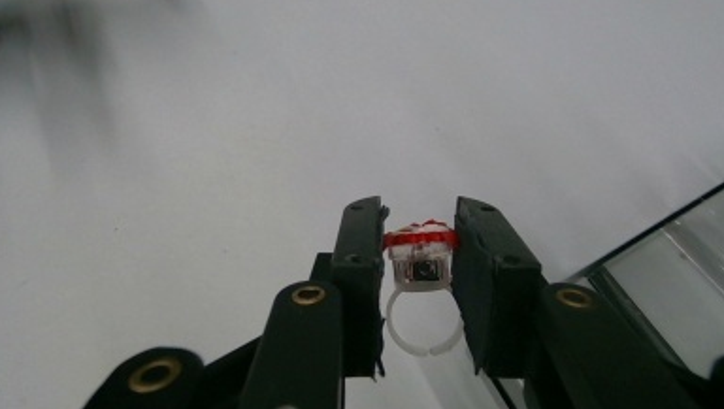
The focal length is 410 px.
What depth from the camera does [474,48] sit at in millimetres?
234

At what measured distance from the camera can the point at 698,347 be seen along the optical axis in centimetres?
15.6

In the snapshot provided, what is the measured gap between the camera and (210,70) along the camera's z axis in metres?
0.26

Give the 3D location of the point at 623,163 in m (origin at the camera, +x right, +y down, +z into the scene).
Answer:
(0.126, -0.020, 0.192)

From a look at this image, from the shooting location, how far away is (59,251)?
0.23 m

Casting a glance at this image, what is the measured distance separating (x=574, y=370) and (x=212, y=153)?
0.22m

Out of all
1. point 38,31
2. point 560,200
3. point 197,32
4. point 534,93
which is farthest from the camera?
point 38,31

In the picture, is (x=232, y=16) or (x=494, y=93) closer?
(x=494, y=93)

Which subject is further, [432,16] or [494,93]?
[432,16]

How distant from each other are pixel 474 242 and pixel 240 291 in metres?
0.15

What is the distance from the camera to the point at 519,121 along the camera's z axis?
21.1 cm

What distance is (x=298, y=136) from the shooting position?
0.754 ft

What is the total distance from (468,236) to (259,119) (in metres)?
0.19

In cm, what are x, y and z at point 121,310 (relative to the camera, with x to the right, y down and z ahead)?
(-11.8, 5.2, 20.6)

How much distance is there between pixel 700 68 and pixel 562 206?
0.360 ft

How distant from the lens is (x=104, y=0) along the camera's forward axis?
309 mm

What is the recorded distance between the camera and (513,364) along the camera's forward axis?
7.2 cm
